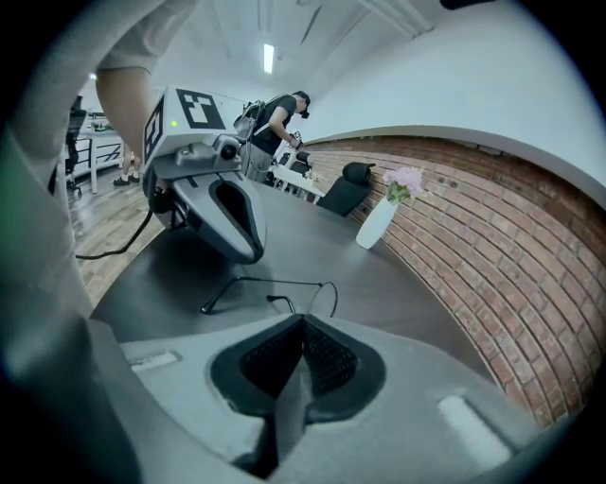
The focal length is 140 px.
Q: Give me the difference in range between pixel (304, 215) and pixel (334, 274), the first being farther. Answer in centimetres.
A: 24.4 centimeters
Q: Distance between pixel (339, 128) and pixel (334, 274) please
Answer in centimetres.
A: 183.9 centimeters
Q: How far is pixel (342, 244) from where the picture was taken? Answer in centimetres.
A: 42.7 centimeters
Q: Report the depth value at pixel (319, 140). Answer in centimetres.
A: 205.5 centimeters
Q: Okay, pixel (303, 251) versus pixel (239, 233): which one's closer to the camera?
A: pixel (239, 233)
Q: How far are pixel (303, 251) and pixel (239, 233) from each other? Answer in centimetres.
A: 17.4 centimeters
